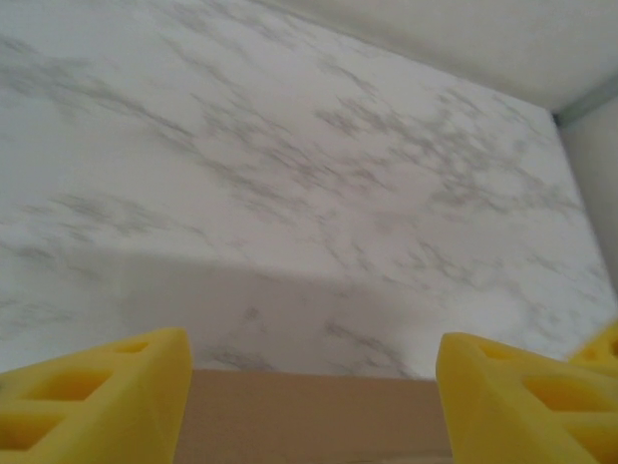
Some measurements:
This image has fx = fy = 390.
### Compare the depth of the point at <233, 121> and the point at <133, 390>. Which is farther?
point at <233, 121>

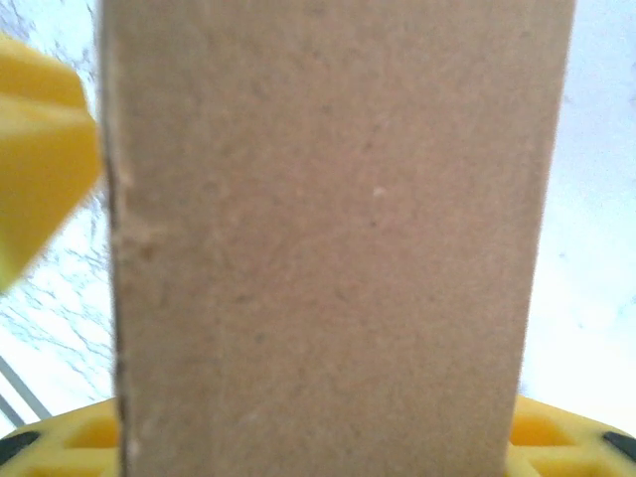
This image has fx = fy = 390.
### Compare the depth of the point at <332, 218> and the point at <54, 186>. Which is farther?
point at <54, 186>

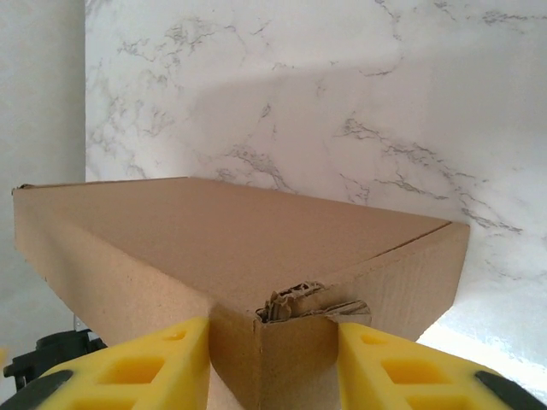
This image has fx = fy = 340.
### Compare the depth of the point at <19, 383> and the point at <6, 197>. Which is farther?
point at <6, 197>

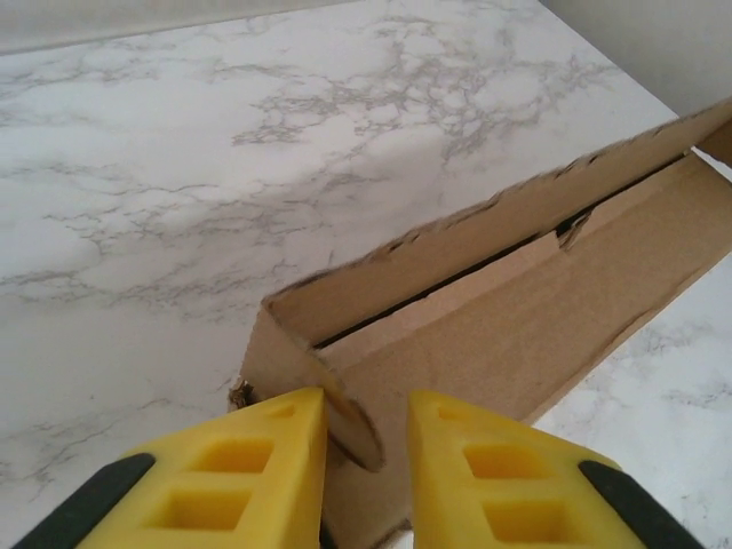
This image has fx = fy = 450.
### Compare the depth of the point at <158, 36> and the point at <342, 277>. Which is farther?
point at <158, 36>

